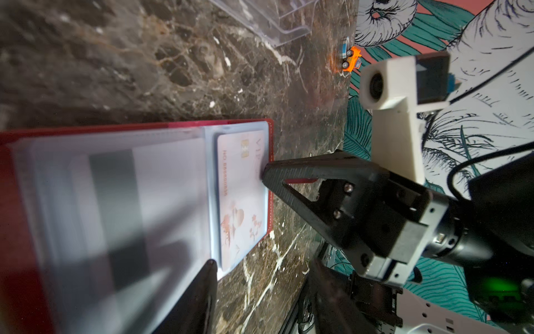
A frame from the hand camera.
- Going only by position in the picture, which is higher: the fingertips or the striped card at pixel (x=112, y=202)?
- the striped card at pixel (x=112, y=202)
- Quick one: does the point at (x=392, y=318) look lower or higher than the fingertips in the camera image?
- lower
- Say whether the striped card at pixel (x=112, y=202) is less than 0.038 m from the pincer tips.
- no
